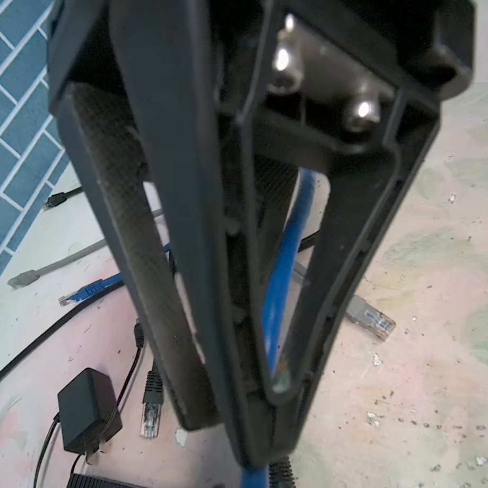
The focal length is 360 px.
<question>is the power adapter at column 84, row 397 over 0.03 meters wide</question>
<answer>yes</answer>
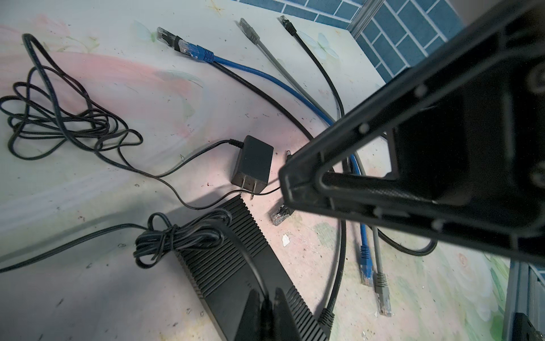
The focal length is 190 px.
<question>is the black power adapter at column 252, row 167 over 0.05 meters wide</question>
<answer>no</answer>
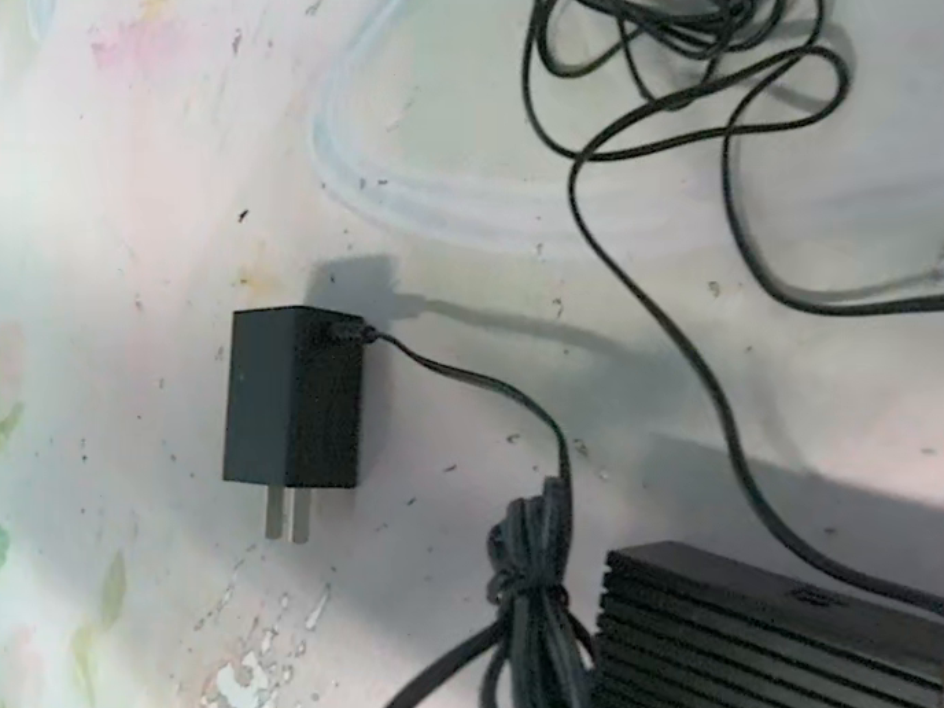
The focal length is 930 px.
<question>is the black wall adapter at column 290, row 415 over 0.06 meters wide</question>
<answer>no</answer>
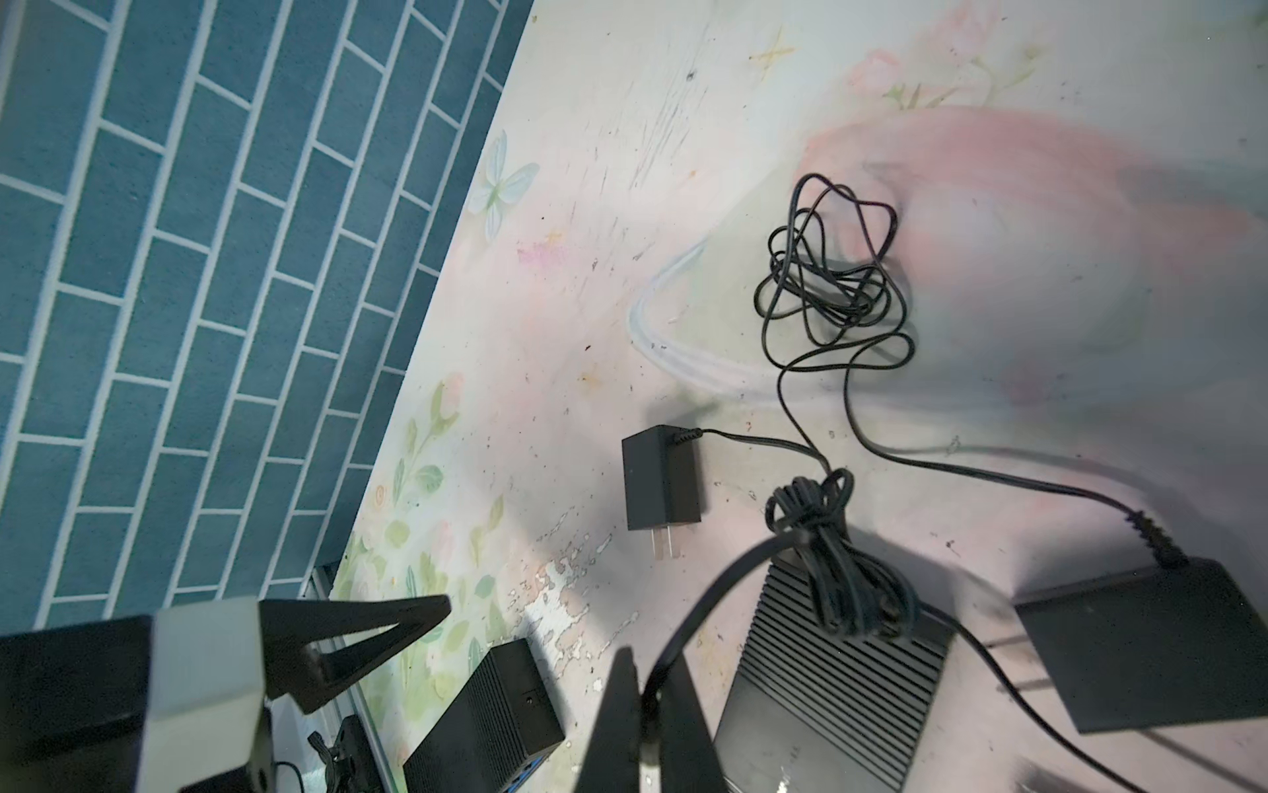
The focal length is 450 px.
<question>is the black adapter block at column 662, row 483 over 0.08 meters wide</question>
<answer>no</answer>
